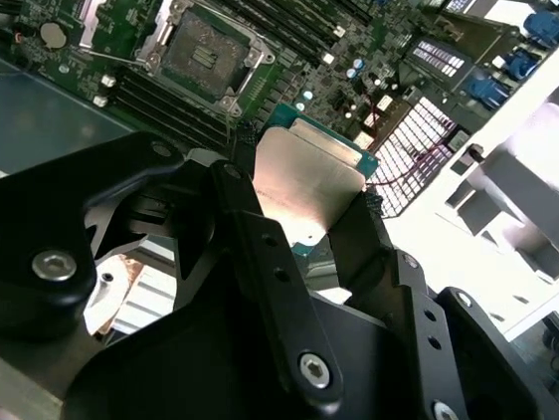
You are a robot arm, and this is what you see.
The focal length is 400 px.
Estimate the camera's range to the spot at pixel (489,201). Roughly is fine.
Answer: 16 in
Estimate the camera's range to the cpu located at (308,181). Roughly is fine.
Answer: 6 in
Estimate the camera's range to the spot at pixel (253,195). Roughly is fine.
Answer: 4 in
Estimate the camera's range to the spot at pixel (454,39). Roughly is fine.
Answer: 10 in
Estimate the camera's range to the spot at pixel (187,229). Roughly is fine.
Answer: 4 in
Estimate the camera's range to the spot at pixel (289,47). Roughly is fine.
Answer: 13 in
